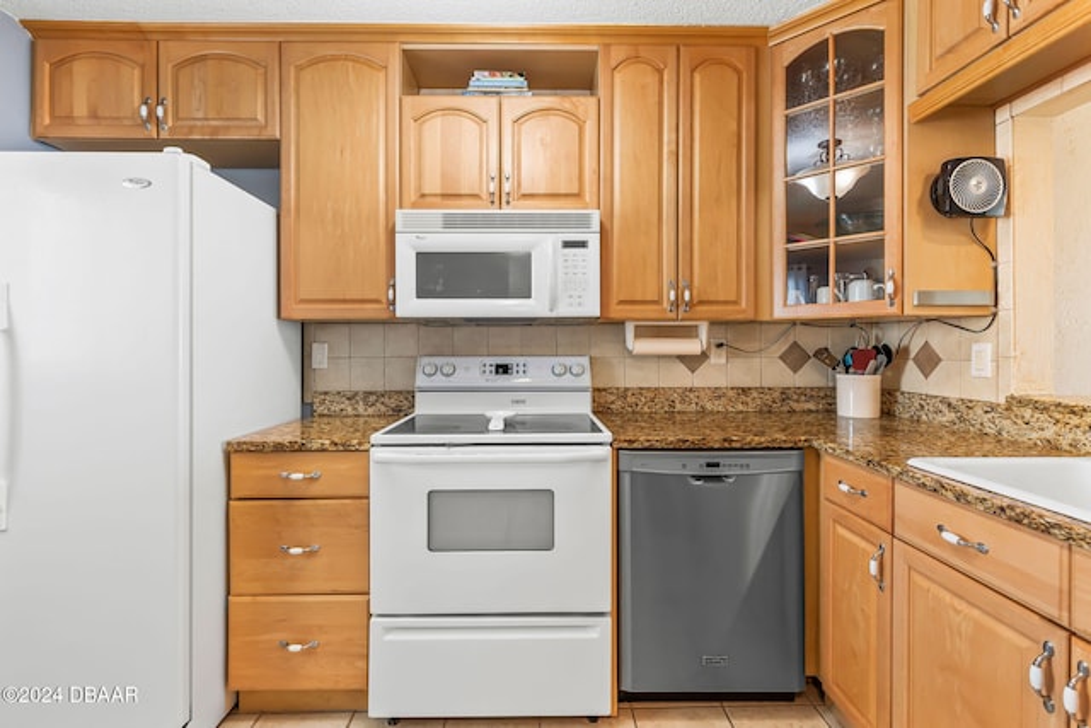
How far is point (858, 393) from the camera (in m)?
2.19
